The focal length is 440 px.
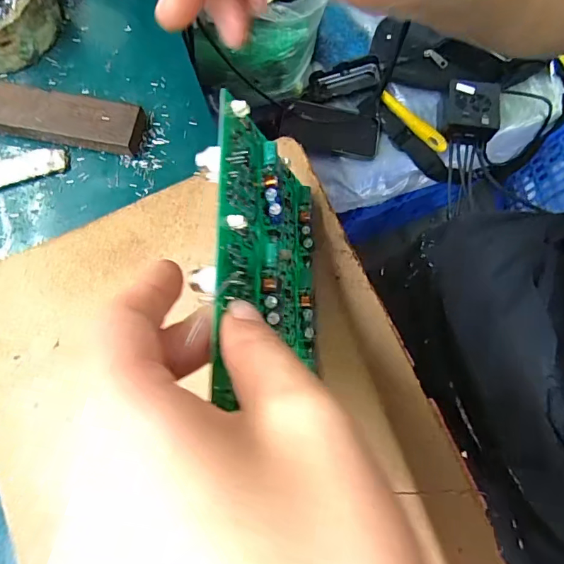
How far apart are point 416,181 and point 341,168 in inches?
5.09

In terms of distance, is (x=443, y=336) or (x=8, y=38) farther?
(x=443, y=336)

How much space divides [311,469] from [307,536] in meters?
0.01

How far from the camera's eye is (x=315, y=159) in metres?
0.65

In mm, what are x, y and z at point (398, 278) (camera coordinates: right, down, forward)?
(122, -6, 474)

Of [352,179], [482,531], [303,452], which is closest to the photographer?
[303,452]

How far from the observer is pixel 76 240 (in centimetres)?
24.7

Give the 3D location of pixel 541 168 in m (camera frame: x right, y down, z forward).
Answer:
(0.533, -0.239, 0.917)

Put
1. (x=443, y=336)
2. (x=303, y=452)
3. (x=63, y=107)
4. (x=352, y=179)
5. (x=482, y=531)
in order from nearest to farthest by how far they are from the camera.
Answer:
(x=303, y=452) → (x=482, y=531) → (x=63, y=107) → (x=443, y=336) → (x=352, y=179)

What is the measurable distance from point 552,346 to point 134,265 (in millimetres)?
312

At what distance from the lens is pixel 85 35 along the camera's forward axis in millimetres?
292

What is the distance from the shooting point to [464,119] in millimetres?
627

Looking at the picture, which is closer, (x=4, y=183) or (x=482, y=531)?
(x=482, y=531)

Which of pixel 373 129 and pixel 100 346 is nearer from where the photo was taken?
pixel 100 346

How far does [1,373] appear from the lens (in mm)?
232

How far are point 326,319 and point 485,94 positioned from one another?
0.57 meters

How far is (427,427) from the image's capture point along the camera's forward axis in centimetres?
23.3

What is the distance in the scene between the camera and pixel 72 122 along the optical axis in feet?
0.86

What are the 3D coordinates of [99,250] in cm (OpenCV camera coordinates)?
(-10.4, -1.9, 24.6)

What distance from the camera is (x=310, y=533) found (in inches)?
3.12

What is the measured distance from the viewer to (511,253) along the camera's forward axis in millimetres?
380

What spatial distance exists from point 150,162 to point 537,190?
3.046 feet

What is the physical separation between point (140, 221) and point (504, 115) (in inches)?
26.36
